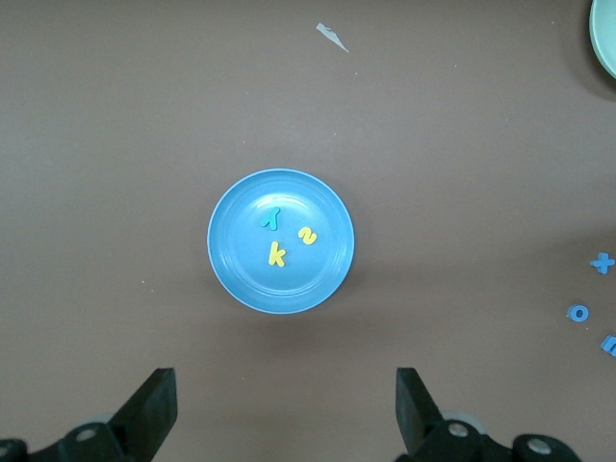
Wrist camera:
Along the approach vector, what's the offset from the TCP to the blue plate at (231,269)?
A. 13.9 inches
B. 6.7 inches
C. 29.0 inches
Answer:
A
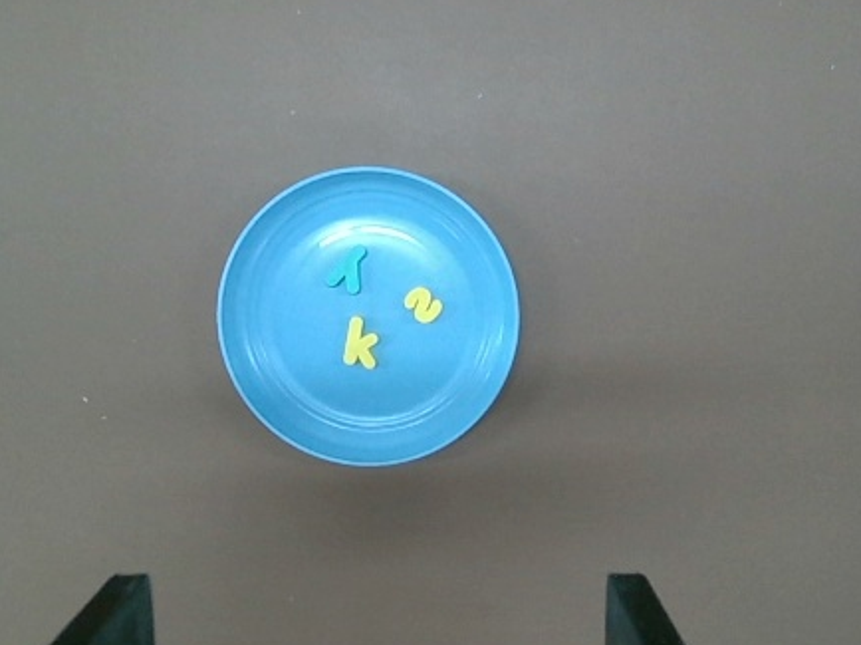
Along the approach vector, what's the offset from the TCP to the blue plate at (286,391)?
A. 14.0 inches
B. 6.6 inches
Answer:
A
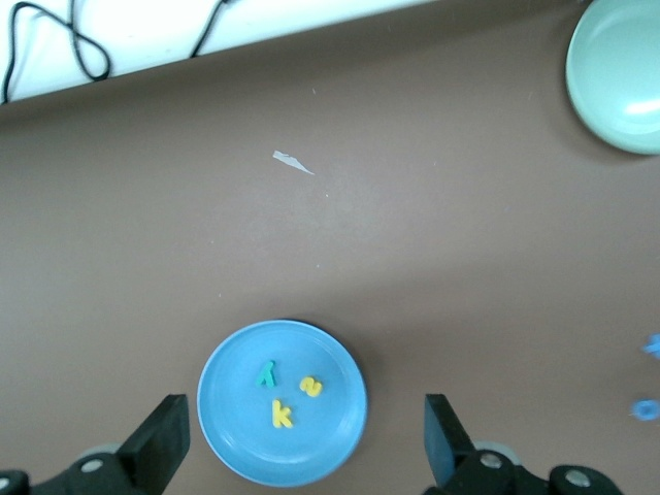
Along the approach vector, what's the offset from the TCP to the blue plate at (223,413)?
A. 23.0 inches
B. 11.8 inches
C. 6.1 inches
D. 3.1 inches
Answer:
B
